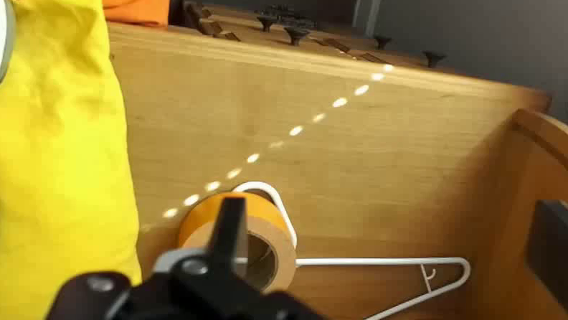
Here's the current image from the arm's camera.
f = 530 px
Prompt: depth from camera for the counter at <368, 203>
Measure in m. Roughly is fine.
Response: 0.60 meters.

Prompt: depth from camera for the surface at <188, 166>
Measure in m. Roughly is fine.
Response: 0.53 meters.

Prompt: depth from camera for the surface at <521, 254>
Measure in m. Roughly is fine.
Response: 0.61 meters.

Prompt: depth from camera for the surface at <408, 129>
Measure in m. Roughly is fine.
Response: 0.58 meters.

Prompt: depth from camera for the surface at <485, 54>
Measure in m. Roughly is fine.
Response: 0.81 meters.

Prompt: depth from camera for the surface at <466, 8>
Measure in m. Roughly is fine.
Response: 0.87 meters.

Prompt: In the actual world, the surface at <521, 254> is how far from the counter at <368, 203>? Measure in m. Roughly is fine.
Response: 0.19 meters.

